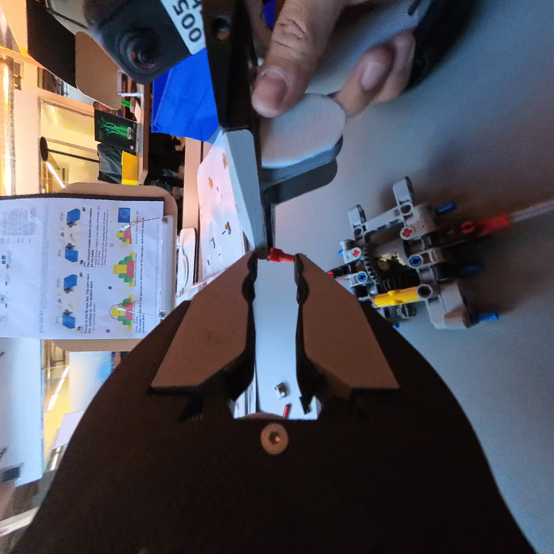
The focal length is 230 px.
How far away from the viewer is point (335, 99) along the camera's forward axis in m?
0.136

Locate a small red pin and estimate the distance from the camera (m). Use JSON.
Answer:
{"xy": [280, 257], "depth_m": 0.140}

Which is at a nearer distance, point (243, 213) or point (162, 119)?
point (243, 213)

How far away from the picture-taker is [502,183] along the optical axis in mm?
112

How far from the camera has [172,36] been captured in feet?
0.489

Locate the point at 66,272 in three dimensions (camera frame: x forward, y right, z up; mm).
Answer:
(466, -421, 10)

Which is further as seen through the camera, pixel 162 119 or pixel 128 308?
pixel 128 308

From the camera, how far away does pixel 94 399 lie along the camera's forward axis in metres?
0.061

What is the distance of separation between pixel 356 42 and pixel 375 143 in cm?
6.2

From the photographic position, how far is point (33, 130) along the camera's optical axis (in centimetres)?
488.3

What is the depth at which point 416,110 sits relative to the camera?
145mm

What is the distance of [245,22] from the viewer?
0.351ft

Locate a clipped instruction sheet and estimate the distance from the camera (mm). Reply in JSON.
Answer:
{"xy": [90, 269], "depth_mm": 468}

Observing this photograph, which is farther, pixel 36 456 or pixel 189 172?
pixel 36 456

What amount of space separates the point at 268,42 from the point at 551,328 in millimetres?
191

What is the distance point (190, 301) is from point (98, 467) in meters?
0.054

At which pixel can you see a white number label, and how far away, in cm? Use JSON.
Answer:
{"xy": [187, 24], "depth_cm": 14.6}

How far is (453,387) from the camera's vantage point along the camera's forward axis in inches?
5.00

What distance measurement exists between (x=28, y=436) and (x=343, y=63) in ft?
24.837

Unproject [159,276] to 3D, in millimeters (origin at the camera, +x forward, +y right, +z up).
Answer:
(474, -238, 0)

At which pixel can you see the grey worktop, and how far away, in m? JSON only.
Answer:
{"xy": [496, 381], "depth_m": 0.113}
